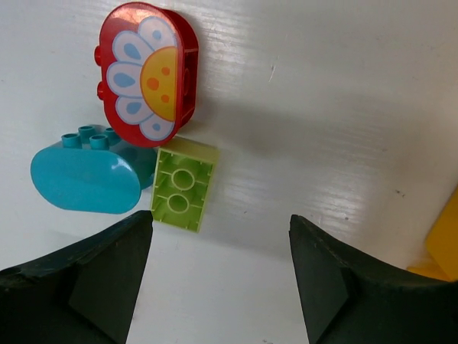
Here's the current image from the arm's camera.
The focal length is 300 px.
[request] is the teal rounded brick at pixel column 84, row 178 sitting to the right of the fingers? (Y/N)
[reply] N
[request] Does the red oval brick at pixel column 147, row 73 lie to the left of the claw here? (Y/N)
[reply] Y
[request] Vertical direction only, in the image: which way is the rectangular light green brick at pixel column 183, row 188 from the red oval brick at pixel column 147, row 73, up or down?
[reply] down
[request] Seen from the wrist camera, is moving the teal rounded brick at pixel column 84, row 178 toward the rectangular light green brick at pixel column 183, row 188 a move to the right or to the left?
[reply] right
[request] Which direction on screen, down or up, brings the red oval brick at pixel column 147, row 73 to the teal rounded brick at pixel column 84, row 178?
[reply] down
